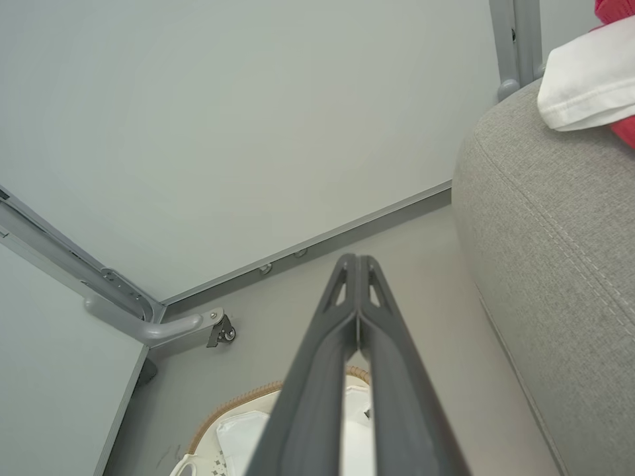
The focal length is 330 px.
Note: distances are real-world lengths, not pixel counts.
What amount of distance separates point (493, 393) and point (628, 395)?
330mm

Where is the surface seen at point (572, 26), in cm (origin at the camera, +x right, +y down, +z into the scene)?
(42.9, -35.9, 49.0)

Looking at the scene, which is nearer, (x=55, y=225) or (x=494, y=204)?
(x=494, y=204)

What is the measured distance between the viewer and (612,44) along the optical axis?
18.9cm

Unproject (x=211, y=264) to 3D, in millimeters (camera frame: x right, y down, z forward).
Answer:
(-258, 66, 819)

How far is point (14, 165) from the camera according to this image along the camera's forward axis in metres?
0.639

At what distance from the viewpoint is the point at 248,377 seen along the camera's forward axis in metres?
0.683

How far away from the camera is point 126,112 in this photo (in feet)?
1.913

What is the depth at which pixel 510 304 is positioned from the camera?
26.4cm

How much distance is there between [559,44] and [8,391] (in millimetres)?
1078

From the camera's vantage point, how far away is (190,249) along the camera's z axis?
78.7cm

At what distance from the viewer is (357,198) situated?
70.7 centimetres

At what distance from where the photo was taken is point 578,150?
0.727 ft

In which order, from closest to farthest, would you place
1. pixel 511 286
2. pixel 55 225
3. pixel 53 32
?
pixel 511 286 < pixel 53 32 < pixel 55 225

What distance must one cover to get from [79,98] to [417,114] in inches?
23.24

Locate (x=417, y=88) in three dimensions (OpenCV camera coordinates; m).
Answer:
(0.178, -0.267, 0.561)

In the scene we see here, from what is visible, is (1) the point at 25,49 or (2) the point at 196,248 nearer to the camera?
(1) the point at 25,49

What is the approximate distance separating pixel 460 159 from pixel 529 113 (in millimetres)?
89

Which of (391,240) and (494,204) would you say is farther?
(391,240)

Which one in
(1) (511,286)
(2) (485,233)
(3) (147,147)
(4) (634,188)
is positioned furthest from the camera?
(3) (147,147)

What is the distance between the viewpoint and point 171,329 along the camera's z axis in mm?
767

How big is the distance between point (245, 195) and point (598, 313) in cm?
62.5

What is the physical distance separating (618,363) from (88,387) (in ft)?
2.631
